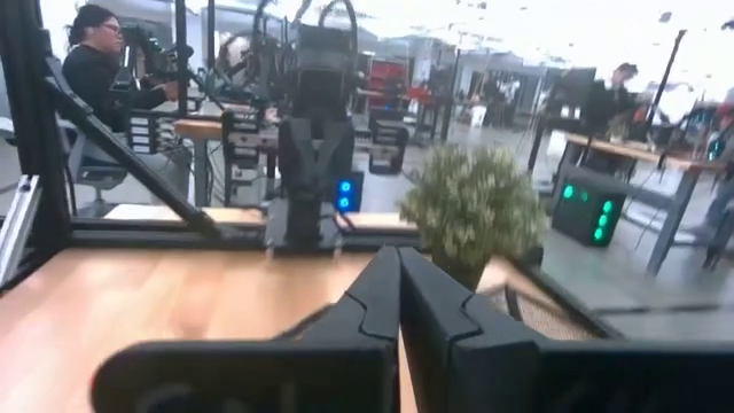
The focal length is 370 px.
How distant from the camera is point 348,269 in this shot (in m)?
0.58

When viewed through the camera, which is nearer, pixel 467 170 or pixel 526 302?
pixel 526 302

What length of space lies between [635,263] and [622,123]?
1389mm

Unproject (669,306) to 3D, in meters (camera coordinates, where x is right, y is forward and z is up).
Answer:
(1.933, 2.342, -0.655)

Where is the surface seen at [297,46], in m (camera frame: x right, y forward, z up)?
(-0.076, 0.409, 0.175)

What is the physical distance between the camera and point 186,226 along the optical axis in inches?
23.45

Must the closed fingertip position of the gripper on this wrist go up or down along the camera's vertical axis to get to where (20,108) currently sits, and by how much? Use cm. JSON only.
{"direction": "up", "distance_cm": 13.9}

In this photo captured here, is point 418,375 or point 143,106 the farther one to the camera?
point 143,106

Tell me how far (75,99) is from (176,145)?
1369 millimetres

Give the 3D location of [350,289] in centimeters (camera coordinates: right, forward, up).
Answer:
(-0.3, 7.6, -1.8)

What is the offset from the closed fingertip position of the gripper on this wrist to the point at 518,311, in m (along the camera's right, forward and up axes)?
(0.138, 0.249, -0.086)

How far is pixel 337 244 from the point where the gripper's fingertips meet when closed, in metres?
0.51

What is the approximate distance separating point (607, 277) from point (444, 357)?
3.15m

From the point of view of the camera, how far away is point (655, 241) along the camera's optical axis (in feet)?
9.84

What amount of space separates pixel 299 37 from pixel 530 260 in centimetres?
50.8

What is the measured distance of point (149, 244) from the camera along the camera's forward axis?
55.9 cm

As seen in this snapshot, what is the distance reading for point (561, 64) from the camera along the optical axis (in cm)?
392.6

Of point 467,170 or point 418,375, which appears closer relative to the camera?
point 418,375

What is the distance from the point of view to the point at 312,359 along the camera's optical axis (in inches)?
1.34

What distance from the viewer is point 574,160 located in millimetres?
3683

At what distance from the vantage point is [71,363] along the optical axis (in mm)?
343

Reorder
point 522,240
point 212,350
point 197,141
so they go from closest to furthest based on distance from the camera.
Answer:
1. point 212,350
2. point 522,240
3. point 197,141

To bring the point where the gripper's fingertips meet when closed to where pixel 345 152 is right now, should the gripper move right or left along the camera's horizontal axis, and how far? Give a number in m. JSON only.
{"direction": "left", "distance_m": 0.032}

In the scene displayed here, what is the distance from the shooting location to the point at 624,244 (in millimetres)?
3242

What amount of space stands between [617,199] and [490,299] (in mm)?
3331

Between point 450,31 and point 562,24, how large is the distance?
1169 mm

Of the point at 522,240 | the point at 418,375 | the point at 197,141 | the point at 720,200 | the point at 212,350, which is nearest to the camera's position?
the point at 212,350
